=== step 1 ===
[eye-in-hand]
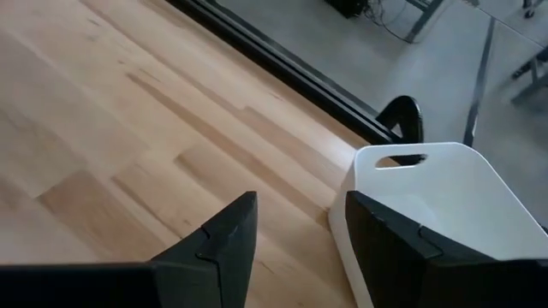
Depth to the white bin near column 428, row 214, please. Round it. 30 cm
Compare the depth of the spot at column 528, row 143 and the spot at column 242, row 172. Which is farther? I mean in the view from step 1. the spot at column 528, row 143
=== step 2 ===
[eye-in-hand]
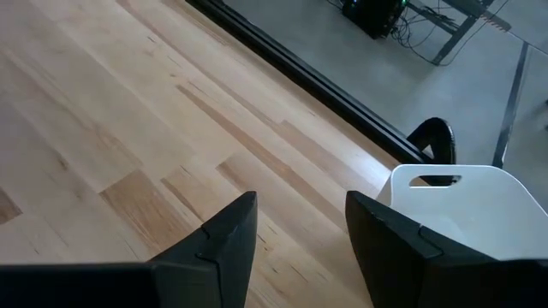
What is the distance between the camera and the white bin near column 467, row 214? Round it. 30 cm
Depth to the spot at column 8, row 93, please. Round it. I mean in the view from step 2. 26 cm
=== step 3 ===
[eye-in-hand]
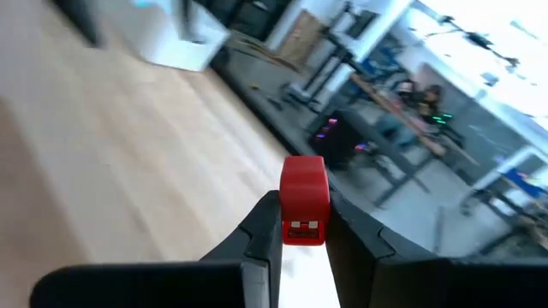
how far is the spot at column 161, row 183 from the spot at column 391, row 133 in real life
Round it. 325 cm
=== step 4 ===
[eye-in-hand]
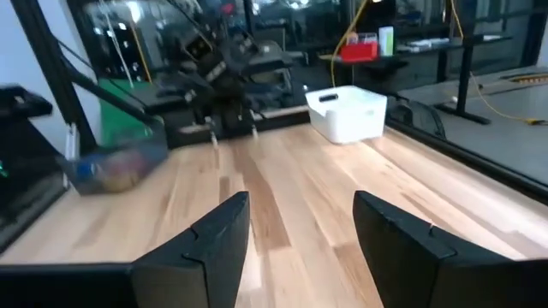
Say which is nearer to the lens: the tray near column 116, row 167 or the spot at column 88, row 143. the tray near column 116, row 167
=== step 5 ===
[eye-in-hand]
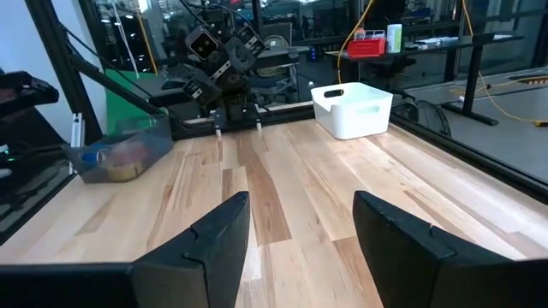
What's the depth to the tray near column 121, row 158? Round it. 52 cm
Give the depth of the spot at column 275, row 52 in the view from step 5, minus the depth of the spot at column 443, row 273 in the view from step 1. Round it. 59 cm
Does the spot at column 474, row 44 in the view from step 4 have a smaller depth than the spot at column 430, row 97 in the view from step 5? yep
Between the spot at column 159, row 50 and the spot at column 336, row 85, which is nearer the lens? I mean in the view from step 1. the spot at column 159, row 50
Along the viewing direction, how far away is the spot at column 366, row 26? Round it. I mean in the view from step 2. 254 cm
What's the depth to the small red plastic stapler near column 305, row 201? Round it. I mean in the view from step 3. 10 cm
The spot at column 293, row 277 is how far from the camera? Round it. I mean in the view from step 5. 29 cm
